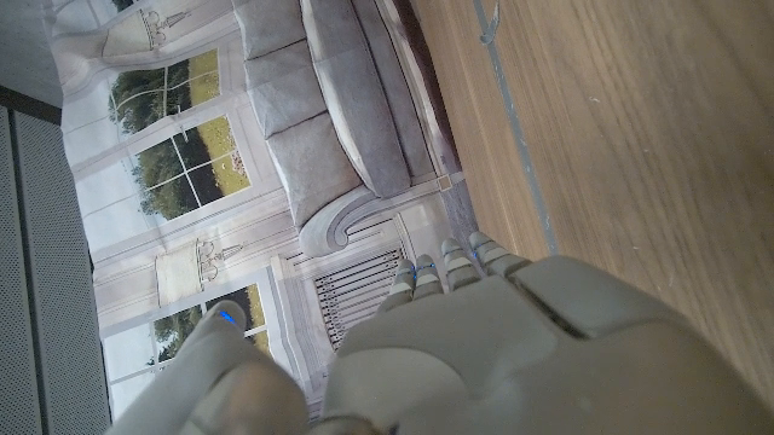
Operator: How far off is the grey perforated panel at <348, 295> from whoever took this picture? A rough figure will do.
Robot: 53 cm.
